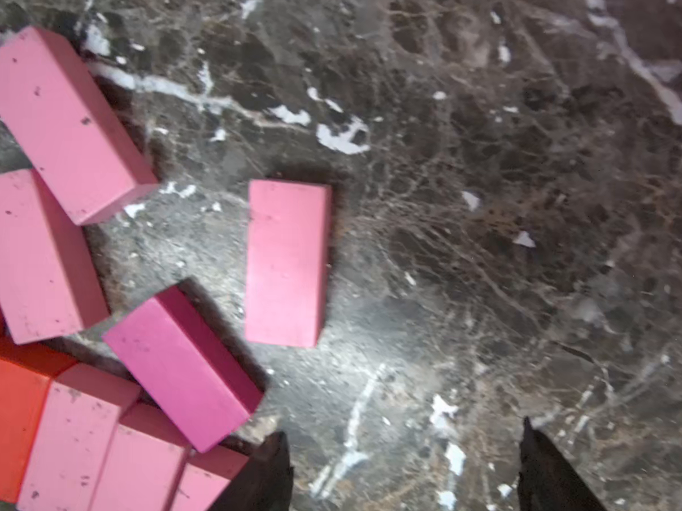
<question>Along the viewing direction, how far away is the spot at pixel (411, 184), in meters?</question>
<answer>Roughly 0.153 meters from the viewpoint.</answer>
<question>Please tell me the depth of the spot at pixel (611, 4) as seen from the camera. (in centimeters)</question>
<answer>It's 12.7 centimeters away.</answer>
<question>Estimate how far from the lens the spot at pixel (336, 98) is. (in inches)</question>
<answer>Roughly 5.9 inches from the viewpoint.</answer>
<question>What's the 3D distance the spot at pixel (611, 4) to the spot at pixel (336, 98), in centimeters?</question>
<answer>Roughly 11.2 centimeters in a straight line.</answer>
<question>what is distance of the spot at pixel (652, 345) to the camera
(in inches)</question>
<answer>Somewhere near 6.0 inches.</answer>
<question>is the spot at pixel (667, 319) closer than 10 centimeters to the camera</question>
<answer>no</answer>
